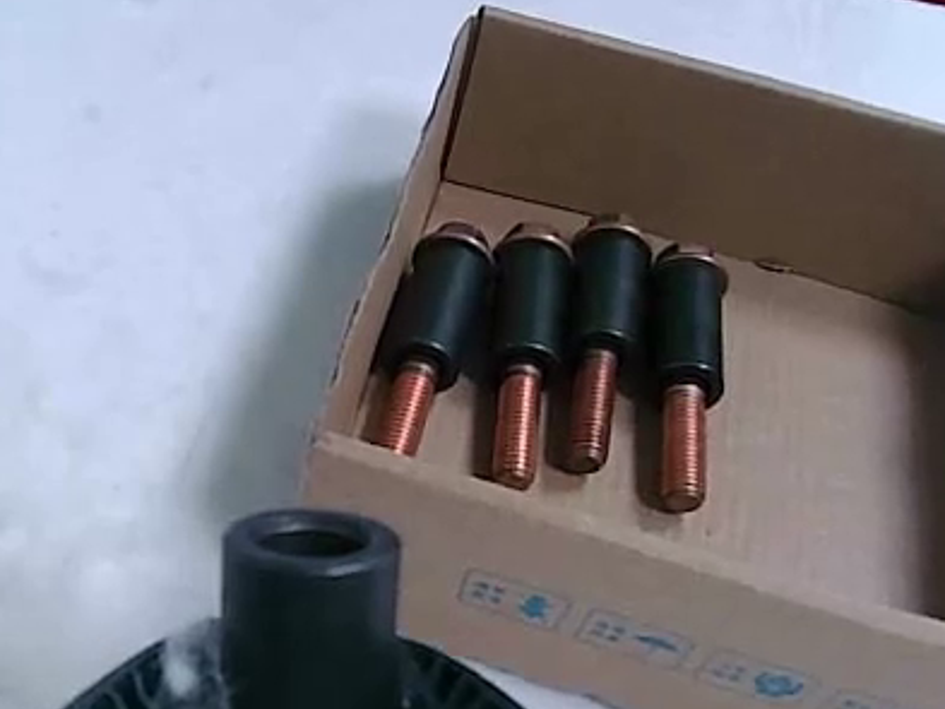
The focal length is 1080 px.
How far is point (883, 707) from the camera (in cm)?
17.9
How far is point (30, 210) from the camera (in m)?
0.267
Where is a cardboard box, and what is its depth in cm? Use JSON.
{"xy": [910, 700], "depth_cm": 17.6}
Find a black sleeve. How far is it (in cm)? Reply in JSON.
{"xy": [311, 686], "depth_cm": 11.8}
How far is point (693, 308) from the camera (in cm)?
24.1
